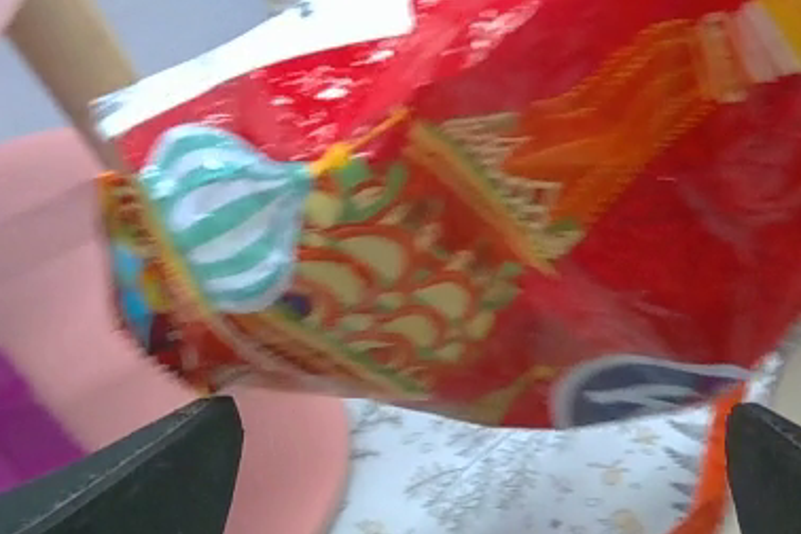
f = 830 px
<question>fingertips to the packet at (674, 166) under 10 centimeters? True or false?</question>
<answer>true</answer>
